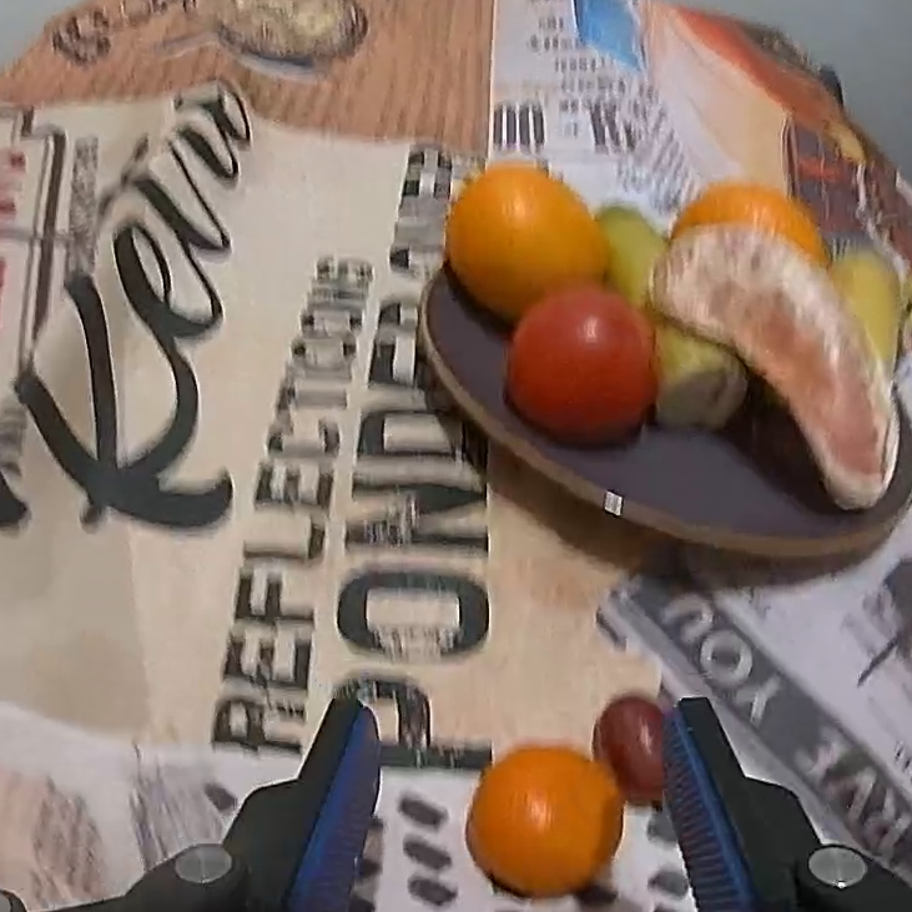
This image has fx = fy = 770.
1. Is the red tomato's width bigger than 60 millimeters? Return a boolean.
False
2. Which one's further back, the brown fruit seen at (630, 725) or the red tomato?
red tomato
